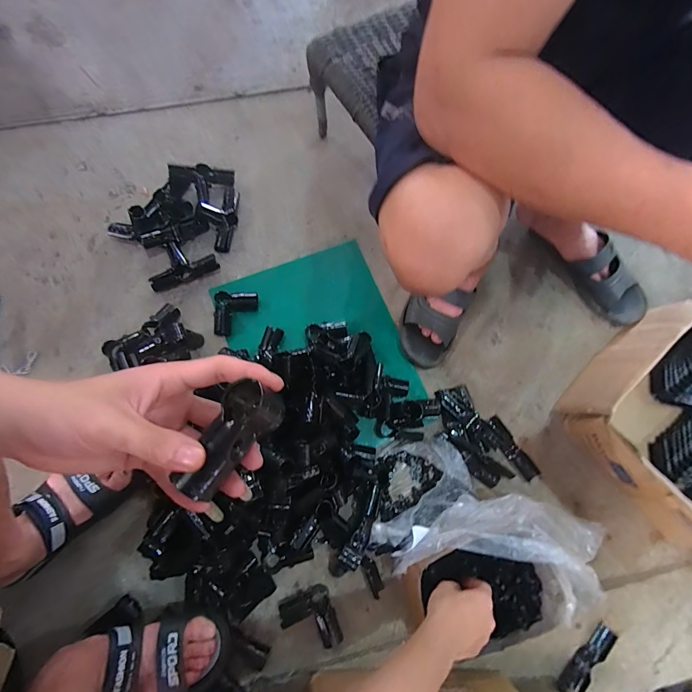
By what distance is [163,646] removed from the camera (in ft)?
1.696

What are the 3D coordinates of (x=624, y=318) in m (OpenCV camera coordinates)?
(0.561, -0.055, 0.754)

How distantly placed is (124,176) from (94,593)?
2.623ft

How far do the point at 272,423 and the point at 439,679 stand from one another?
390 millimetres

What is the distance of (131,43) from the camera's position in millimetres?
885

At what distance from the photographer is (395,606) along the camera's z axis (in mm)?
618

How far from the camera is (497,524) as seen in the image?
0.572 meters

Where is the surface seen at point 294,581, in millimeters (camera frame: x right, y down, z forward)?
(-85, 392, 623)

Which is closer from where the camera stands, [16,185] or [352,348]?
[352,348]

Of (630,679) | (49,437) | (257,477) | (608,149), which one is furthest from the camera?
(630,679)

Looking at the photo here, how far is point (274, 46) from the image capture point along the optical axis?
923 mm

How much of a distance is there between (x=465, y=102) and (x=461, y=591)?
1.950 ft

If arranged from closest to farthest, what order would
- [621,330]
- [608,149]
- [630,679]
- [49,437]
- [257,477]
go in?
1. [49,437]
2. [608,149]
3. [257,477]
4. [630,679]
5. [621,330]

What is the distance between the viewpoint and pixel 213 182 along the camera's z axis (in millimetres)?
782

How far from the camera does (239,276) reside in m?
0.756

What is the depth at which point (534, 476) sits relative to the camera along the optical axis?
68.5cm

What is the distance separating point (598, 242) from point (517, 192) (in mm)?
566

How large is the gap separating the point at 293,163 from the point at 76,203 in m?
0.459

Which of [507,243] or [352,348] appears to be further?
[507,243]

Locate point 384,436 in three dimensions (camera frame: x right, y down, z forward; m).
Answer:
(0.070, 0.167, 0.687)

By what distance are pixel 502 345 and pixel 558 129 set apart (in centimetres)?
52.4

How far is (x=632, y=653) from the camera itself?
62.2 centimetres

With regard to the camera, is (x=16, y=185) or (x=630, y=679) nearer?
(x=630, y=679)
